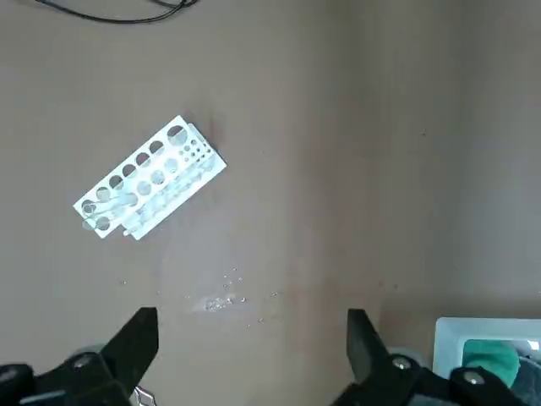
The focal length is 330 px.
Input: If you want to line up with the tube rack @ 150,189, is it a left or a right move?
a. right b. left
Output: b. left
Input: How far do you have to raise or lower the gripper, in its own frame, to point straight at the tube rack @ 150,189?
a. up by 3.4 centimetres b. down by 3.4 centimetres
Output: a. up by 3.4 centimetres
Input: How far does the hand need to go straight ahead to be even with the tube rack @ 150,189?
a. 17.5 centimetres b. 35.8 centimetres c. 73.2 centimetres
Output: b. 35.8 centimetres
